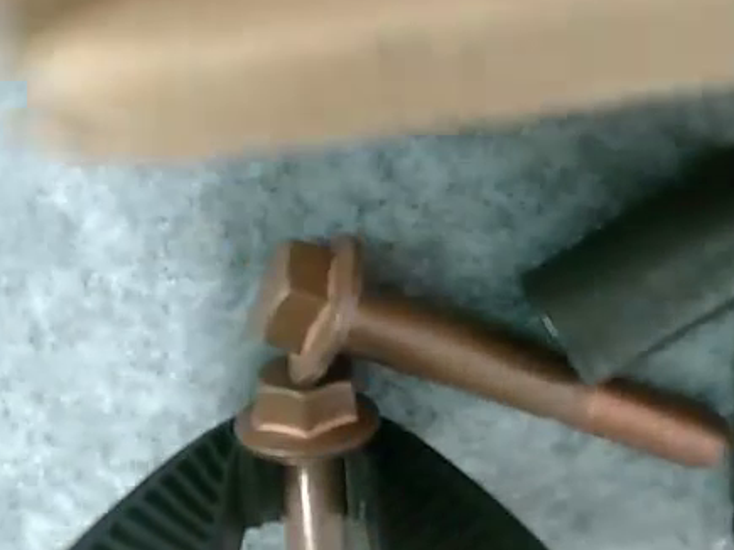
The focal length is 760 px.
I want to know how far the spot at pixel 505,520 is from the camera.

That's 3.8 inches.

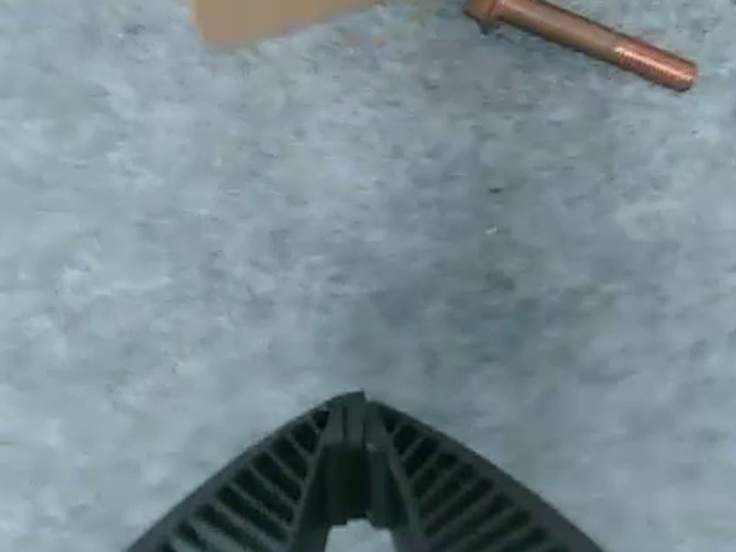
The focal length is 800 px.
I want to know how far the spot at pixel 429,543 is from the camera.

That's 3.8 inches.

